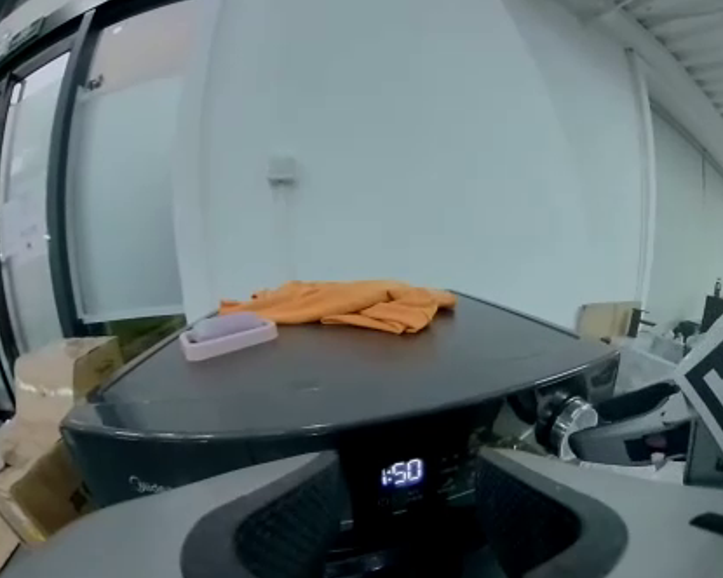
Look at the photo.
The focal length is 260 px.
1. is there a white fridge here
No.
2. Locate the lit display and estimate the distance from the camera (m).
column 405, row 474, 0.168 m
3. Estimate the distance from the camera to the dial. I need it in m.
0.181 m.
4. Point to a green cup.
I can't see the green cup here.
